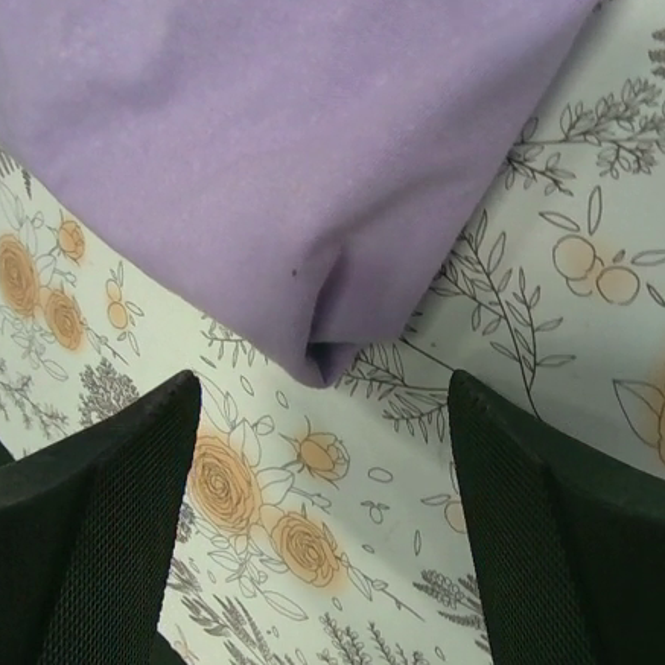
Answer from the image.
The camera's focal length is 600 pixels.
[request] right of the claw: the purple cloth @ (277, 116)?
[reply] no
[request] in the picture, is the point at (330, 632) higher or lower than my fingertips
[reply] lower
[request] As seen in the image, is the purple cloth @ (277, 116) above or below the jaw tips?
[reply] above
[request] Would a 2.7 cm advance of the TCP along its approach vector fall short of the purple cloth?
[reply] yes
